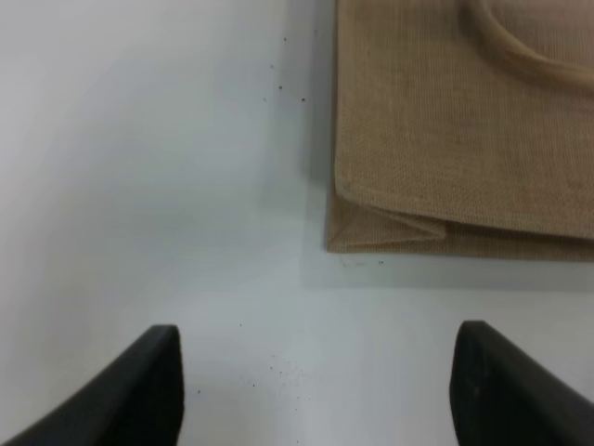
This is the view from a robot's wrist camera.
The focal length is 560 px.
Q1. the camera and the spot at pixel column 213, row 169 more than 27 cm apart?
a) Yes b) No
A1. a) Yes

